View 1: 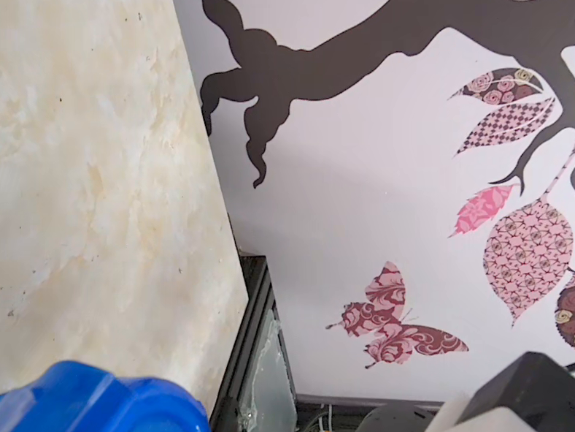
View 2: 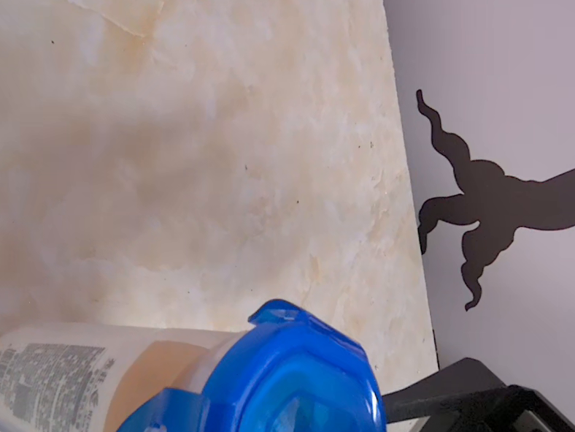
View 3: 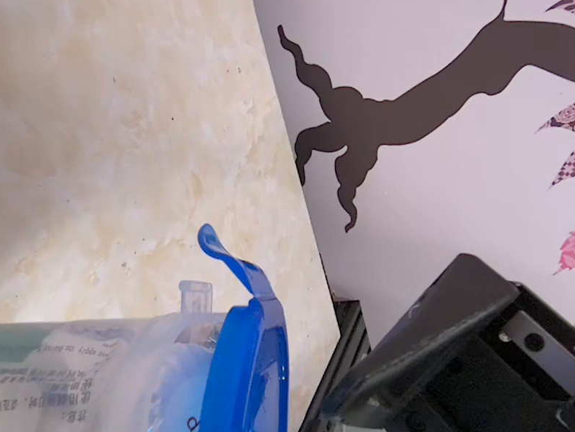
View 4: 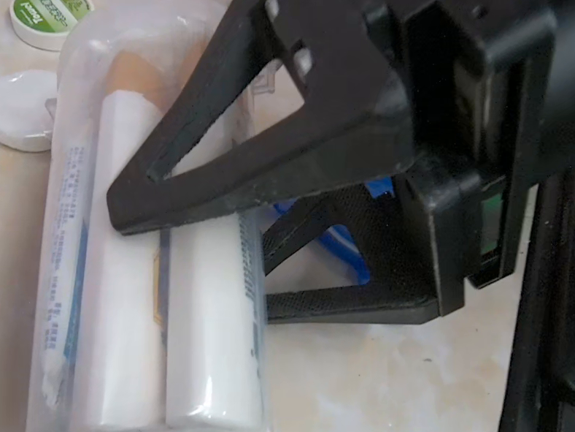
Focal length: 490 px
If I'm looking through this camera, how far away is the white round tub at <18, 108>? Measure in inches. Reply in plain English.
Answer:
8.8 in from the camera.
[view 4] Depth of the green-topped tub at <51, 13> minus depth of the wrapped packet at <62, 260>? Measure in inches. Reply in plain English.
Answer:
by 5.9 in
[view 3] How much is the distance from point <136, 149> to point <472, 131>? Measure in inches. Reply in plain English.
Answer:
That's roughly 16.4 in.
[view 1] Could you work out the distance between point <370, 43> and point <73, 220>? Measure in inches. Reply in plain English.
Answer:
~14.8 in
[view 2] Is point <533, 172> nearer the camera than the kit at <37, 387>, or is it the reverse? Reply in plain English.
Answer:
The kit at <37, 387> is closer.
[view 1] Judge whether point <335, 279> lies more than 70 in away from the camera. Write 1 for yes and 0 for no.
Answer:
0
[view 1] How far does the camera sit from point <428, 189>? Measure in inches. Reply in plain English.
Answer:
It's about 24.4 in away.
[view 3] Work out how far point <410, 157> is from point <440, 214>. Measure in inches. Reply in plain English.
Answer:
Straight line: 3.0 in.
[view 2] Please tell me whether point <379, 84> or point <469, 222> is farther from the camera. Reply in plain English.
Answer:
It would be point <469, 222>.
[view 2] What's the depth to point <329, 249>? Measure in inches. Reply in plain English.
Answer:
Depth: 16.5 in.
